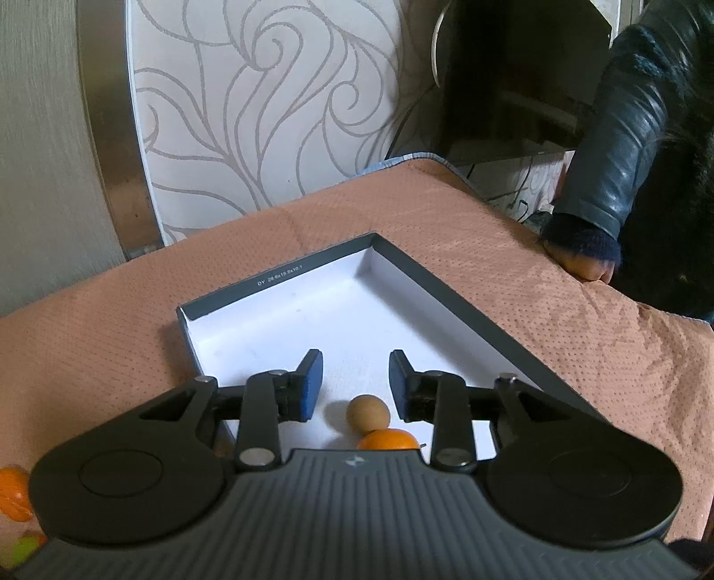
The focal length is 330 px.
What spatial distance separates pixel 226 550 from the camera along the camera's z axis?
0.035 metres

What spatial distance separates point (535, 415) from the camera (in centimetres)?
7.7

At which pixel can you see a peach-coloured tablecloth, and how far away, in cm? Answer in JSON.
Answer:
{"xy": [490, 249], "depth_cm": 35.7}

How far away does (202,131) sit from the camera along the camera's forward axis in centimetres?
38.3

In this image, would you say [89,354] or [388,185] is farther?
[388,185]

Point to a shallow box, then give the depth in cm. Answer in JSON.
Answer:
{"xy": [312, 312], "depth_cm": 26.5}

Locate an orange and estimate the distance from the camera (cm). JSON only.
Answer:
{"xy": [388, 440], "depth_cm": 15.7}

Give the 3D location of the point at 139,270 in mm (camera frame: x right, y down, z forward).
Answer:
(-228, -10, 294)

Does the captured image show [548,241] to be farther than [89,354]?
Yes

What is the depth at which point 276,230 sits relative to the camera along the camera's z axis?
0.355 metres

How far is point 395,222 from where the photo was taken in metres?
0.386

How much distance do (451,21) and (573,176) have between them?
1.018 feet

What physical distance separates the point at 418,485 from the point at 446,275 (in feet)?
0.907

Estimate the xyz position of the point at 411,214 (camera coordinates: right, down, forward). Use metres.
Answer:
(0.066, -0.081, 0.404)

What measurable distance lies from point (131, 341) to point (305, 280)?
0.158 meters

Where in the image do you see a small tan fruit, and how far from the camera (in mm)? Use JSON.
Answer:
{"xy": [368, 413], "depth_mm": 177}

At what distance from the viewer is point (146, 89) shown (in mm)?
299

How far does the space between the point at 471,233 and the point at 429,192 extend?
0.112 meters

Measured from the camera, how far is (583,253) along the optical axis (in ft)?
1.033

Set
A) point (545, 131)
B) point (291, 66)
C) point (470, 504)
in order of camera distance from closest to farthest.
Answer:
point (470, 504) < point (291, 66) < point (545, 131)

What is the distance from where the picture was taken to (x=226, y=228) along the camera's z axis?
1.170ft
